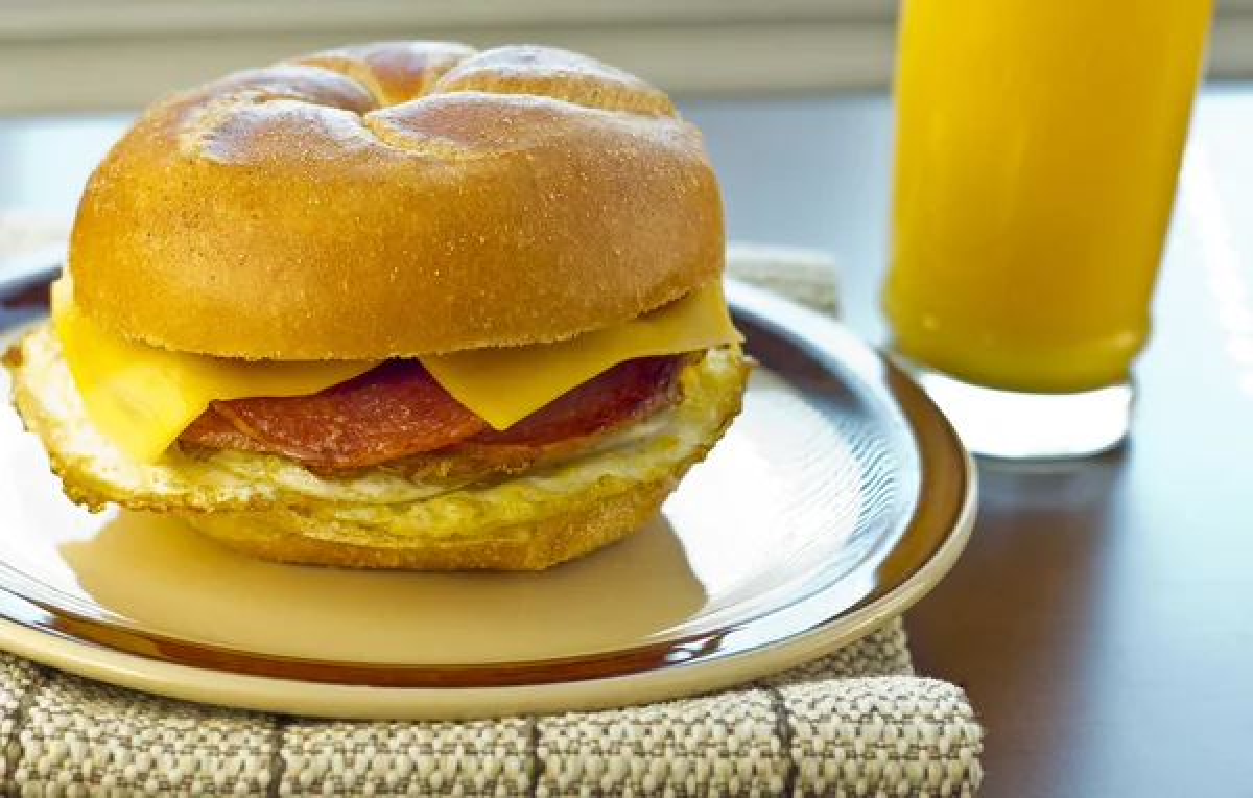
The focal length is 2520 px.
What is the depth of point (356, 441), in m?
0.410
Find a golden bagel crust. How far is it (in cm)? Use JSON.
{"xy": [395, 205], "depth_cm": 40.1}
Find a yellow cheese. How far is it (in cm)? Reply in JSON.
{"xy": [473, 379], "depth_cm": 41.0}
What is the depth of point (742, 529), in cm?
44.7
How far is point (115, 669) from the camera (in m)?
0.377
